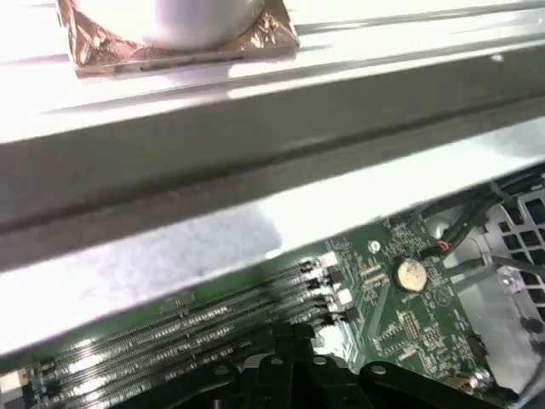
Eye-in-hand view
Q: How far into the scene is the spot at pixel x=347, y=388, counting from the camera, in cm? Round it. Answer in a sentence.
A: I'd estimate 9 centimetres.
Q: Straight-line distance, the spot at pixel x=244, y=323 to the spot at pixel x=443, y=330, in cm? Round it. Answer in a sentence.
A: My estimate is 13 centimetres.
Q: Which one is closer up, the spot at pixel x=292, y=331 or the spot at pixel x=244, y=323? Answer in a sentence.
A: It's the spot at pixel x=292, y=331.
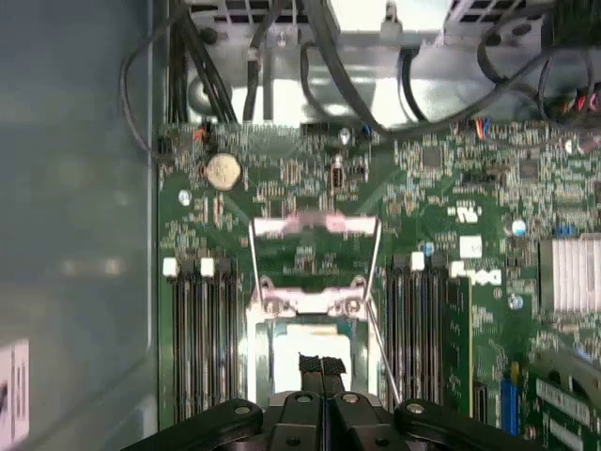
Q: How far into the scene is the spot at pixel x=346, y=42, counting from the camera, in cm? Round it. Answer in a sentence.
A: I'd estimate 15 centimetres.
Q: Straight-line distance, the spot at pixel x=23, y=366 to the metal-framed socket @ x=310, y=303, in cm? Round it. Answer in a sentence.
A: My estimate is 13 centimetres.
Q: Which one is closer up, the spot at pixel x=23, y=366 or the metal-framed socket @ x=310, y=303? Answer in a sentence.
A: It's the spot at pixel x=23, y=366.
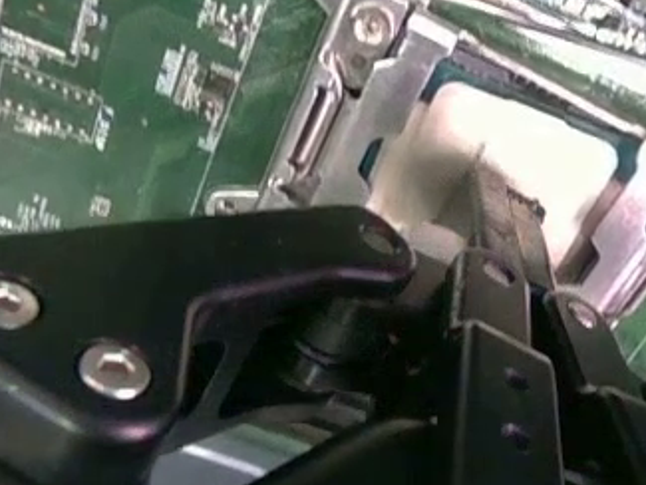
Q: How far into the scene is the cpu @ x=567, y=158, counting from the camera, in cm? Round it. Answer in a sentence.
A: I'd estimate 15 centimetres.
Q: Straight-line distance, the cpu @ x=567, y=158 to the spot at pixel x=199, y=219, in cm? Round it. Answer in a sentence.
A: My estimate is 8 centimetres.
Q: Which one is closer up, the spot at pixel x=249, y=233 or the spot at pixel x=478, y=189? Answer in a sentence.
A: It's the spot at pixel x=249, y=233.
